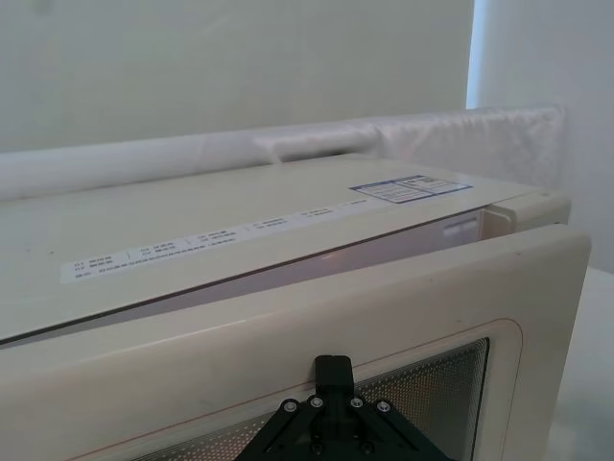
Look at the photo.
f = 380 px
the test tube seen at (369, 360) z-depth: Can't see any test tube
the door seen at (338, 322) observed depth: 6.7 inches
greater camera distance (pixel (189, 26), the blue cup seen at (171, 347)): Not found
